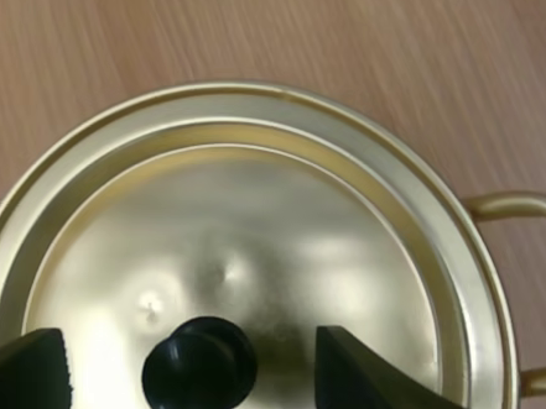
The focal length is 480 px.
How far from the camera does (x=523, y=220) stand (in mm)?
207

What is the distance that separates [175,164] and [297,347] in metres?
0.072

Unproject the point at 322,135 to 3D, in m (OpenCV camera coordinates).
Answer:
(0.015, -0.022, 0.152)

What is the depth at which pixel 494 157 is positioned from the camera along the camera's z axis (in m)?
0.213

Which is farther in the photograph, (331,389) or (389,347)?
(389,347)

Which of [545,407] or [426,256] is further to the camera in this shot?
[545,407]

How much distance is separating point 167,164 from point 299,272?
57 mm

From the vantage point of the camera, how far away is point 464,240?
141mm

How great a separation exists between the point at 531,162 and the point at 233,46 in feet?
0.474

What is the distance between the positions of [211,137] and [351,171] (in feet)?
0.153

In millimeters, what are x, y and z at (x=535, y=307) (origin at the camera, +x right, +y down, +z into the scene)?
(107, 42, 201)

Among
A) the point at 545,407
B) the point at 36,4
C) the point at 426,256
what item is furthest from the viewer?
the point at 36,4

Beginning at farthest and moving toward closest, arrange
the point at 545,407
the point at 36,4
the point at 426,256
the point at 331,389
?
the point at 36,4, the point at 545,407, the point at 426,256, the point at 331,389

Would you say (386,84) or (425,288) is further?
(386,84)

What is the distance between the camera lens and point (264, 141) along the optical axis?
15.7 cm

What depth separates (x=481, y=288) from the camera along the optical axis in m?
0.140

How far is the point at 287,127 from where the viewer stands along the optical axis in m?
0.154

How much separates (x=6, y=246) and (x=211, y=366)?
0.093 metres

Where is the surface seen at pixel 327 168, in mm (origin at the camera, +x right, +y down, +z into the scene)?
(17, -11, 155)

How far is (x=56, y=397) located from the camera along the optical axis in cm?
11.1

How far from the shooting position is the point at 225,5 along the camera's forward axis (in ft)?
0.790

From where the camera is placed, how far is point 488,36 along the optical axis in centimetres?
22.2
